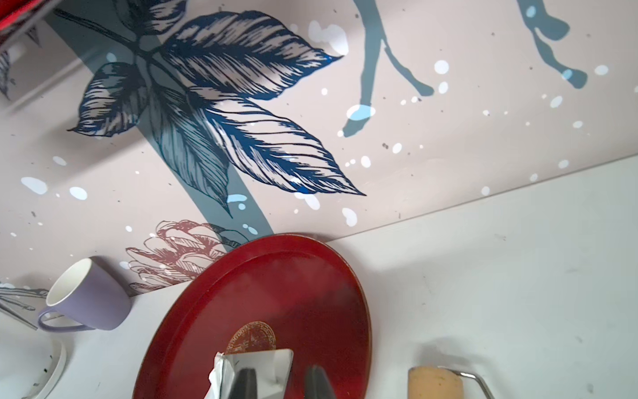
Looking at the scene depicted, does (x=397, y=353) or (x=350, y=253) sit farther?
(x=350, y=253)

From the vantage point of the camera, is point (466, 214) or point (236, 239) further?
point (236, 239)

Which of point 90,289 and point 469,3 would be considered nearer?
point 469,3

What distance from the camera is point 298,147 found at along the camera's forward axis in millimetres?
371

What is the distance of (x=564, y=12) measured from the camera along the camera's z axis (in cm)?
30.6

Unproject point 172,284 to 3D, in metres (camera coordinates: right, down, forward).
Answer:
(-0.263, 0.141, 0.497)

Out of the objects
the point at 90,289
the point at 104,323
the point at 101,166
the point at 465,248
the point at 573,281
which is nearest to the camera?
the point at 573,281

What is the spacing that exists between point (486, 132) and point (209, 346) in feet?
1.353

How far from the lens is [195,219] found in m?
0.429

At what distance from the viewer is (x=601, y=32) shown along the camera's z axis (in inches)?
12.45

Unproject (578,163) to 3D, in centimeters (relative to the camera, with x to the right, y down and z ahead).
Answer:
(28.4, -3.6, 37.5)

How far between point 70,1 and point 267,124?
0.220m

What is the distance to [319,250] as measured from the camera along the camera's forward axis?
395 mm

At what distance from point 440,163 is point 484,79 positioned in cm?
9.2

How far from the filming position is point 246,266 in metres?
0.445

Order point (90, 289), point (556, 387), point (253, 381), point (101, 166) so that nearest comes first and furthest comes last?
point (253, 381)
point (556, 387)
point (101, 166)
point (90, 289)

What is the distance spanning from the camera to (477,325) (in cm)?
28.8

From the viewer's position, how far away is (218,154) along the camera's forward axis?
0.373 m

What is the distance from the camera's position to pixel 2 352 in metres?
0.366

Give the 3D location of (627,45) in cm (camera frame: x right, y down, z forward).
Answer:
(28.2, -13.2, 32.3)

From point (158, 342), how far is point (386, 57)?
1.424 feet

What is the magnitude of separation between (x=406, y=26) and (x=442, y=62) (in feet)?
0.168

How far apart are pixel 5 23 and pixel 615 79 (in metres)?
0.488
